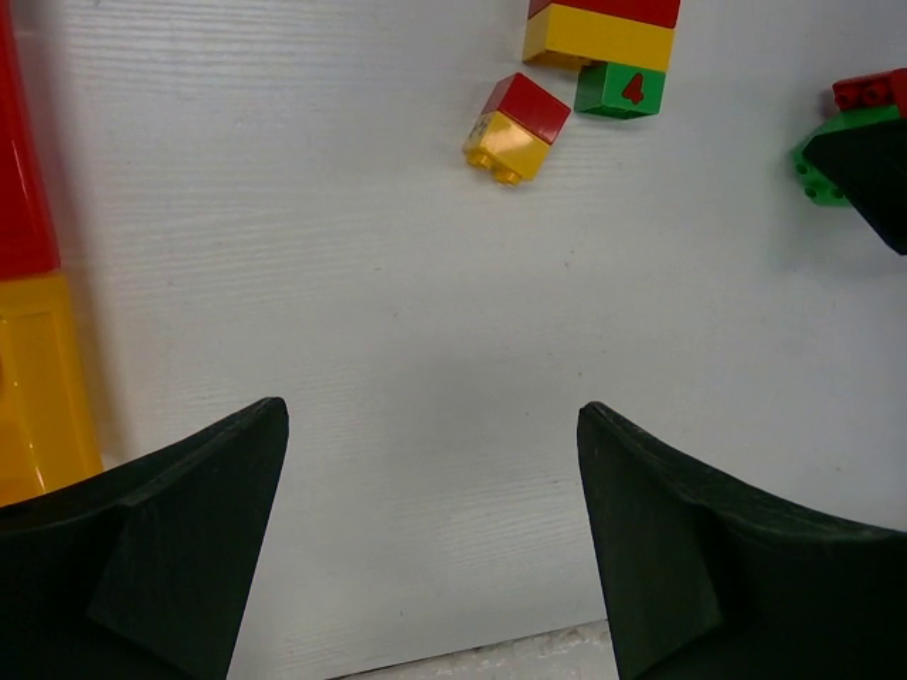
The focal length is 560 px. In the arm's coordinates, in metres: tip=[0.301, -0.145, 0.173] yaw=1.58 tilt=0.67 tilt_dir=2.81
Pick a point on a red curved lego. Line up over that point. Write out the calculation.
Red curved lego: pixel (30, 254)
Spot straight below the gripper: (363, 308)
Offset right in the picture ≈ -0.138 m
Offset up in the picture ≈ 0.034 m
Picture right, in the arm's axes = (cos(yaw), sin(yaw)) = (cos(1.58), sin(1.58)) = (-0.009, 1.000)
Picture up, in the arm's axes = (-sin(yaw), cos(yaw)) = (-1.000, -0.009)
Move = offset right * picture right + offset up * picture up = -0.138 * (-0.009, 1.000) + 0.034 * (-1.000, -0.009) = (-0.033, -0.138) m
Goal = tip + move = (0.301, -0.145) + (-0.033, -0.138) = (0.268, -0.283) m
Length of the move = sqrt((-0.033)^2 + (-0.138)^2) = 0.142 m
Already lined up (within 0.02 m)? 0.142 >= 0.02, so no
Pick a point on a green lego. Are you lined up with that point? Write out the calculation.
Green lego: pixel (612, 91)
Spot straight below the gripper: (363, 308)
Offset right in the picture ≈ 0.116 m
Offset up in the picture ≈ 0.107 m
Picture right, in the arm's axes = (cos(yaw), sin(yaw)) = (cos(1.58), sin(1.58)) = (-0.009, 1.000)
Picture up, in the arm's axes = (-sin(yaw), cos(yaw)) = (-1.000, -0.009)
Move = offset right * picture right + offset up * picture up = 0.116 * (-0.009, 1.000) + 0.107 * (-1.000, -0.009) = (-0.108, 0.115) m
Goal = tip + move = (0.301, -0.145) + (-0.108, 0.115) = (0.193, -0.030) m
Length of the move = sqrt((-0.108)^2 + 0.115^2) = 0.158 m
Lined up (within 0.02 m)? 0.158 >= 0.02, so no
